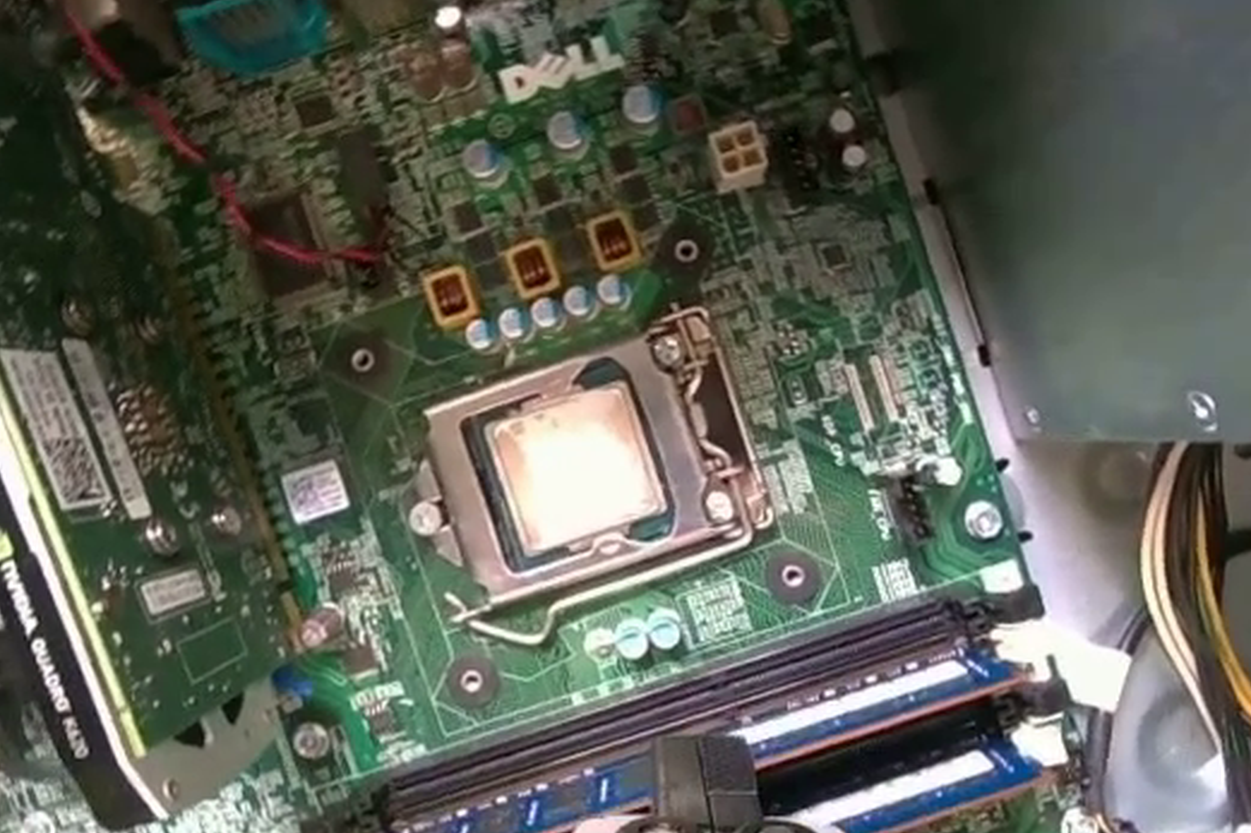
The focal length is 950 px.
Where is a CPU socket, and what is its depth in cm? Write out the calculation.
Location: (589, 476)
Endpoints: (433, 543), (742, 424)
Size in pixels = √((742 - 433)² + (543 - 424)²) = 331 px
Actual size ≈ 7.3 cm
Distance = focal length · actual size / size in pixels = 950 · 7.3 / 331 = 21.0 cm
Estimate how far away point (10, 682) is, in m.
0.206
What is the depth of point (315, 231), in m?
0.208
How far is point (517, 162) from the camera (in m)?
0.208
